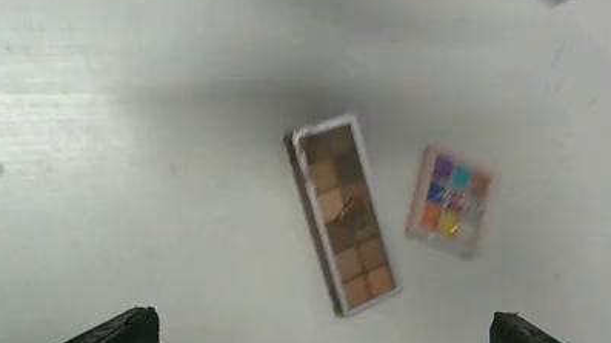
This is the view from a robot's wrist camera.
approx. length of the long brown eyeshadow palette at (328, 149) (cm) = 13.0
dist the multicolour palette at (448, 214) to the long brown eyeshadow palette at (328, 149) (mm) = 113
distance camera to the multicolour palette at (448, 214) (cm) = 46.1
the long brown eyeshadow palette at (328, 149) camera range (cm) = 40.5
